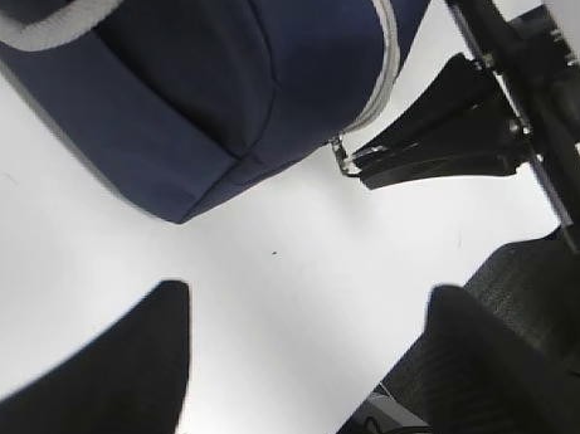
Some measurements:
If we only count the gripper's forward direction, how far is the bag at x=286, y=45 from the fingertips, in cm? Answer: 8.1 centimetres.
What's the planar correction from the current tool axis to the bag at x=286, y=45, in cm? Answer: 0.7 centimetres left / 4.5 centimetres up.
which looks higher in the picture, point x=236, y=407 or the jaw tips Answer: The jaw tips.
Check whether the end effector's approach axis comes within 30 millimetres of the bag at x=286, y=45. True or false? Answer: False.
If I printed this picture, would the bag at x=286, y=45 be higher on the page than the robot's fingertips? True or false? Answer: True.
